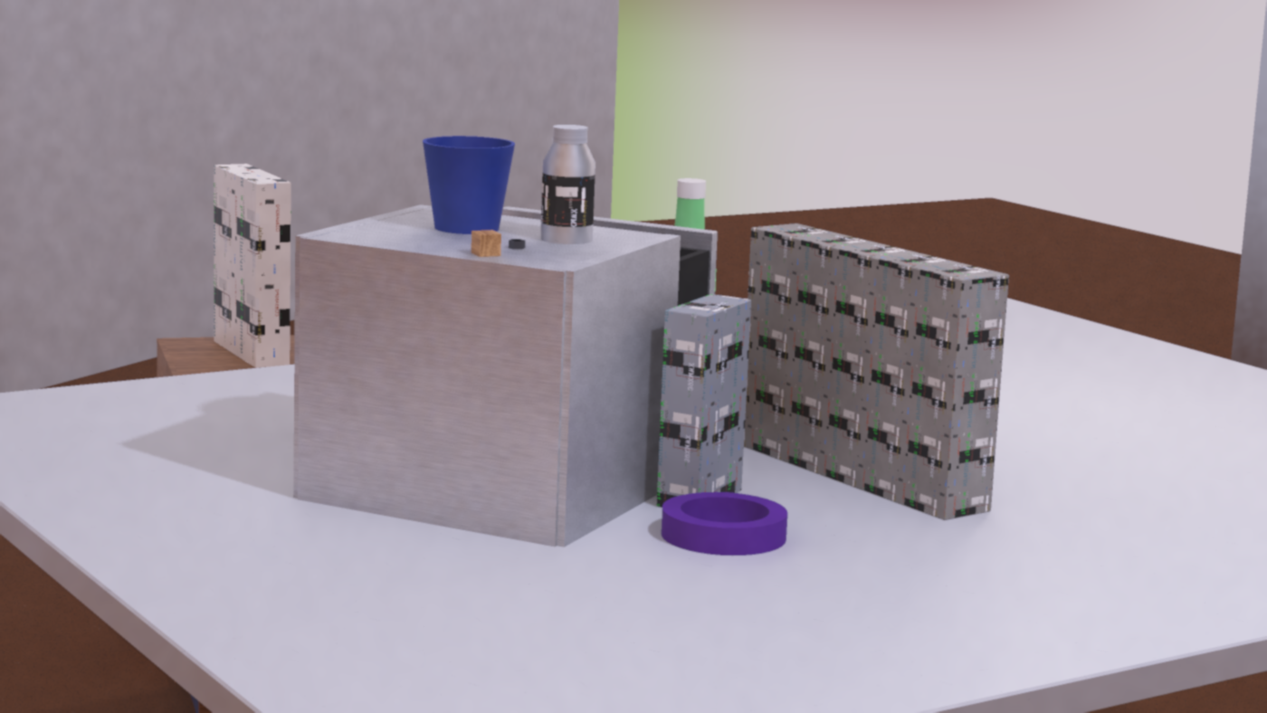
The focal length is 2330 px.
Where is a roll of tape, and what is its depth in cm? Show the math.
Pixel: (724, 523)
Opposite edges: (662, 523), (786, 523)
Apparent size = 786 − 662 = 124 px
Physical size ≈ 10.5 cm
Depth = focal length × physical size / apparent size = 2330 × 10.5 / 124 = 197.3 cm
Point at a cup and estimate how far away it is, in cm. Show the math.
Pixel: (467, 181)
Opposite edges: (429, 185), (507, 185)
Apparent size = 507 − 429 = 78 px
Physical size ≈ 6.8 cm
Depth = focal length × physical size / apparent size = 2330 × 6.8 / 78 = 203.1 cm
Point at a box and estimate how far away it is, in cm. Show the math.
Pixel: (876, 366)
Opposite edges: (862, 489), (880, 243)
Apparent size = √((880 − 862)² + (489 − 243)²) = 247 px
Physical size ≈ 22.7 cm
Depth = focal length × physical size / apparent size = 2330 × 22.7 / 247 = 214.1 cm
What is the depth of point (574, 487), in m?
1.946
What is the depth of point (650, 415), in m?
2.070
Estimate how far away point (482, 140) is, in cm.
209.2
